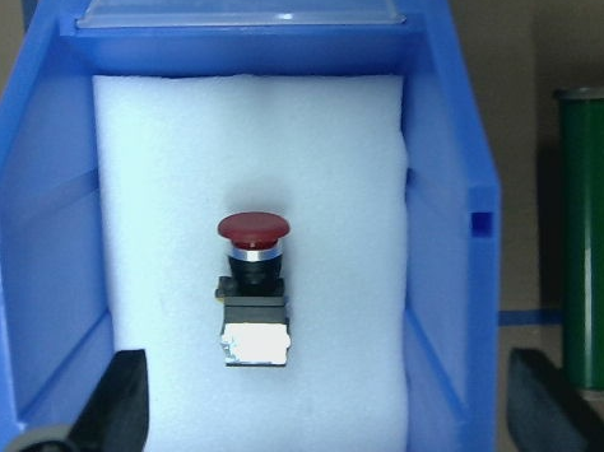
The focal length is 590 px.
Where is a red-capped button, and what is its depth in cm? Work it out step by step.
Location: (251, 229)
Endpoints: (218, 230), (288, 230)
Size in the image = 288 - 218 = 70 px
Physical size ≈ 3.6 cm
Depth = focal length * physical size / size in the image = 590 * 3.6 / 70 = 30.3 cm
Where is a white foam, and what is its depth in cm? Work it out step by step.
Location: (305, 149)
Endpoints: (107, 264), (404, 263)
Size in the image = sqrt((404 - 107)^2 + (264 - 263)^2) = 297 px
Physical size ≈ 16.9 cm
Depth = focal length * physical size / size in the image = 590 * 16.9 / 297 = 33.6 cm
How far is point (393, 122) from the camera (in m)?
0.32
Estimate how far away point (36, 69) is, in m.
0.26
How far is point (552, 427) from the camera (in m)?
0.12
